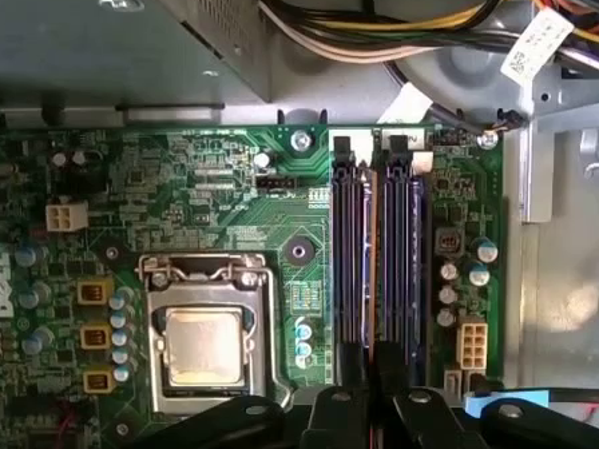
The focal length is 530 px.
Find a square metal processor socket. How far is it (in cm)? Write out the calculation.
Location: (202, 356)
Endpoints: (204, 308), (204, 386)
Size in pixels = 386 - 308 = 78 px
Actual size ≈ 3.3 cm
Depth = focal length × actual size / size in pixels = 530 × 3.3 / 78 = 22.4 cm
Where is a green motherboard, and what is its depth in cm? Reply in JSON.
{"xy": [131, 278], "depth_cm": 21.1}
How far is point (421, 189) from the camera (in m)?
0.192
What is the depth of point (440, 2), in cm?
20.8
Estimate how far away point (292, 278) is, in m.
0.212
